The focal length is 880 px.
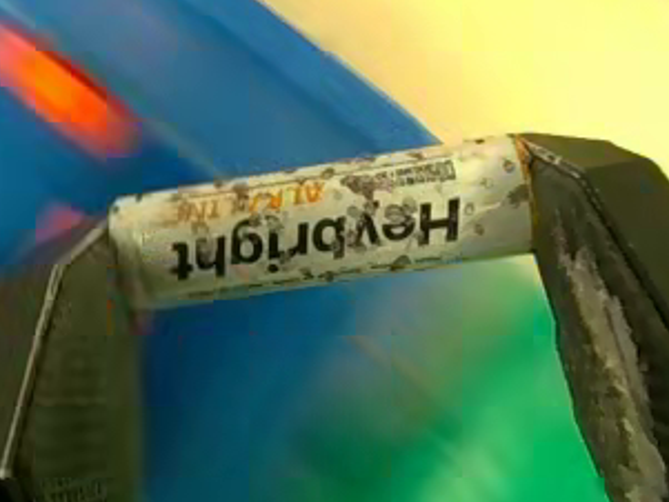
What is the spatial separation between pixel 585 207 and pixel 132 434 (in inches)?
1.93

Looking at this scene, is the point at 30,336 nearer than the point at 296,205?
Yes

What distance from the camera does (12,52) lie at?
0.644 feet

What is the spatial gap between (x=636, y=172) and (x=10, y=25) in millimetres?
161

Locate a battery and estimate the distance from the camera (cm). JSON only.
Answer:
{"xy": [316, 223], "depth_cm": 9.7}

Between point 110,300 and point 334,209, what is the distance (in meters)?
0.026

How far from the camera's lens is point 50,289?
0.077m

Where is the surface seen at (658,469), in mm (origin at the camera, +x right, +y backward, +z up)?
(25, -73, -17)

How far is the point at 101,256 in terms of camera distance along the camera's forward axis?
3.62 inches

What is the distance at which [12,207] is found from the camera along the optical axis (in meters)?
0.192

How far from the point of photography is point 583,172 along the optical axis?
0.275 feet

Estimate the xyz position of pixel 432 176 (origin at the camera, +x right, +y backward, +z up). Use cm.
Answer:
(1.1, -9.7, 0.8)

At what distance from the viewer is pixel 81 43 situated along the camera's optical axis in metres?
0.199

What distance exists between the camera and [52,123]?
0.645ft

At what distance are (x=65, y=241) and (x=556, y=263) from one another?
0.050 meters

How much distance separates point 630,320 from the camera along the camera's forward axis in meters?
0.073
